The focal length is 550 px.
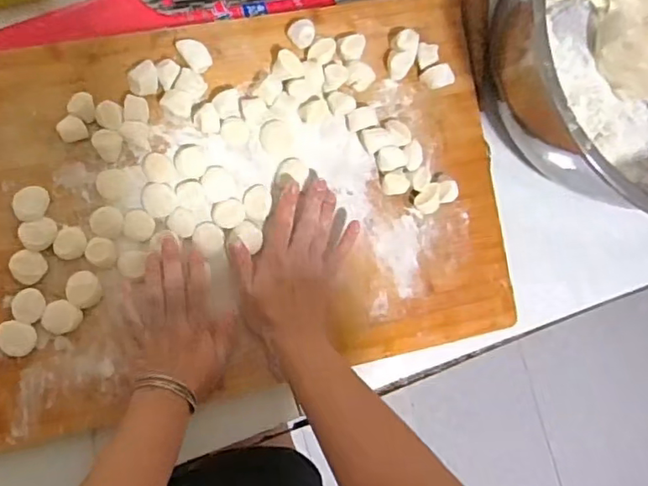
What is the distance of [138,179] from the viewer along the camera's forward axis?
0.512m

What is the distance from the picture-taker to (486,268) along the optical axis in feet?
2.078

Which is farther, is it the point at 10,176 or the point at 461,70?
the point at 461,70

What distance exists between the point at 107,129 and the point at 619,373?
1.848m

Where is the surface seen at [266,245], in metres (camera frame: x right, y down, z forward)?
(-0.058, 0.003, 0.539)

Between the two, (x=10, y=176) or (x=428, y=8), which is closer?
(x=10, y=176)

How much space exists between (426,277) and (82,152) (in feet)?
1.234

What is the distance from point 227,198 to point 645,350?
1697 mm

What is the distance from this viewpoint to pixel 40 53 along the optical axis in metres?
0.490

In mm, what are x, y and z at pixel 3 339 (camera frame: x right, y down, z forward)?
(-292, 89, 461)

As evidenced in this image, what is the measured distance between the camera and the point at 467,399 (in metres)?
1.510

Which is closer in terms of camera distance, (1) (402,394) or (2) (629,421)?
(1) (402,394)

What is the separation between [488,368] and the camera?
1522 millimetres

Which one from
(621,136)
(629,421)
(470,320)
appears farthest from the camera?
(629,421)

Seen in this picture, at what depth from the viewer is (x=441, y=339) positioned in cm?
62.5

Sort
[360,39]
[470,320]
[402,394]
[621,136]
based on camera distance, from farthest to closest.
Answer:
1. [402,394]
2. [621,136]
3. [470,320]
4. [360,39]

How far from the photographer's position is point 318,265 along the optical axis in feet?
1.799

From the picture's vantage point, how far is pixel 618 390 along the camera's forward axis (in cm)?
191.1

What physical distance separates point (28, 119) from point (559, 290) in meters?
0.610

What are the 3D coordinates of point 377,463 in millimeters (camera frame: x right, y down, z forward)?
(36, 161, 415)

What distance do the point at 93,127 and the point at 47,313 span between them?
0.601 feet

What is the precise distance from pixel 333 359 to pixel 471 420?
1133 mm

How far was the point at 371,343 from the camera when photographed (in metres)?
0.587
